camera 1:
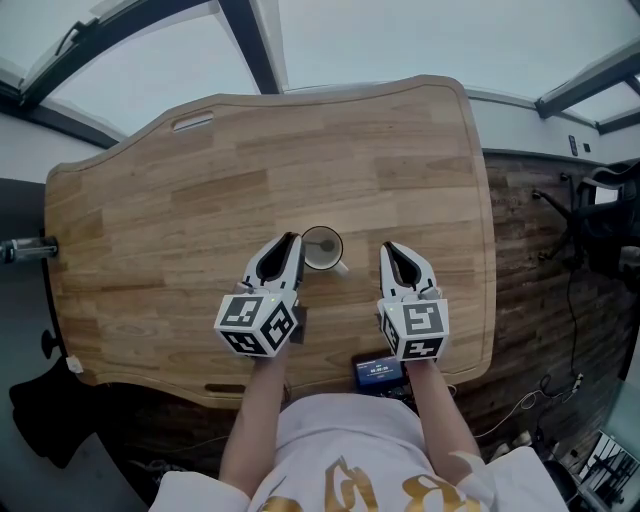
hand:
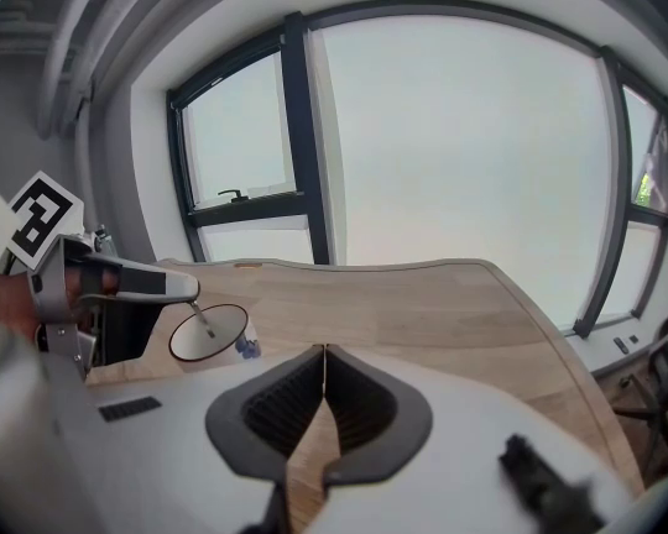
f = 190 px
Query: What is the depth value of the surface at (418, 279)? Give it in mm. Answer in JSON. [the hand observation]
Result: {"estimate_mm": 378}
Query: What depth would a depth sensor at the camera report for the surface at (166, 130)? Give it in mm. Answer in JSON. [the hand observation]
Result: {"estimate_mm": 735}
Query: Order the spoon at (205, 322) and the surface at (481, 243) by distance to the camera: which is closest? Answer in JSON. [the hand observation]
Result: {"estimate": "spoon at (205, 322)"}
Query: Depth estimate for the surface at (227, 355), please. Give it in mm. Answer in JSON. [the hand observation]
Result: {"estimate_mm": 128}
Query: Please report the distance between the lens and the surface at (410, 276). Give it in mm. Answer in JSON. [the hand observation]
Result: {"estimate_mm": 392}
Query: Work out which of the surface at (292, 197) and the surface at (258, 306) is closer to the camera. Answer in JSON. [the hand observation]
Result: {"estimate": "surface at (258, 306)"}
